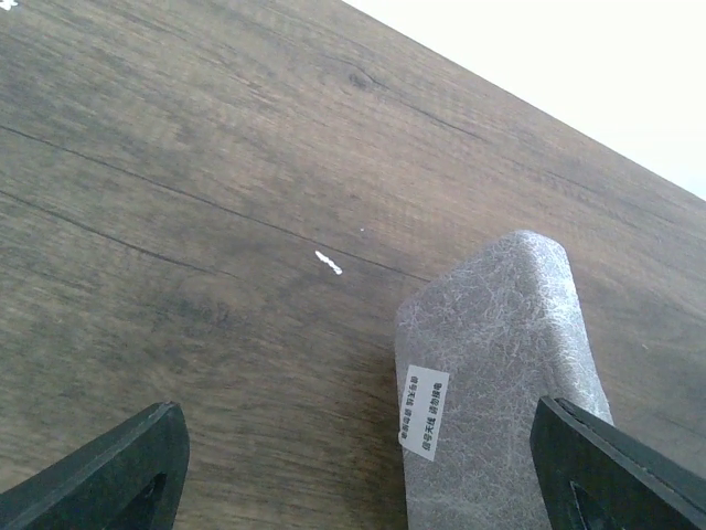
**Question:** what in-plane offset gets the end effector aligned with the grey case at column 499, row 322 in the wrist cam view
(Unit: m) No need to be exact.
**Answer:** 0.04 m to the right and 0.01 m up

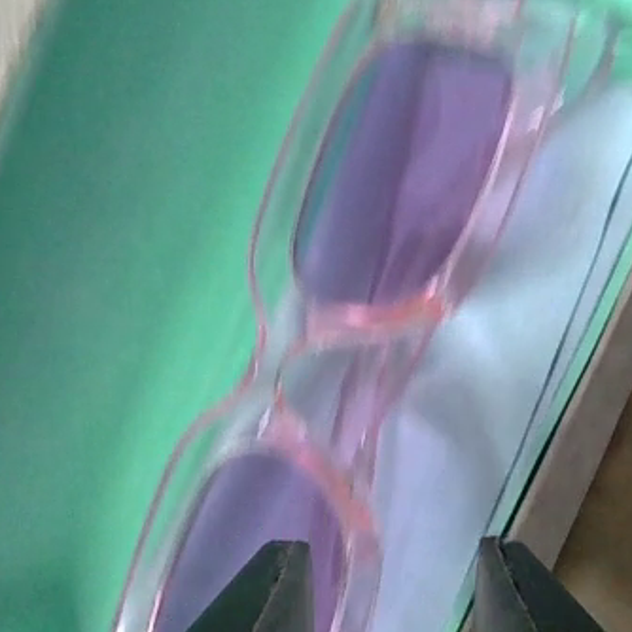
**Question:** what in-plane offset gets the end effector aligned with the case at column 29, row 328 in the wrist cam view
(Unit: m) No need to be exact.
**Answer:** 0.06 m to the left and 0.02 m up

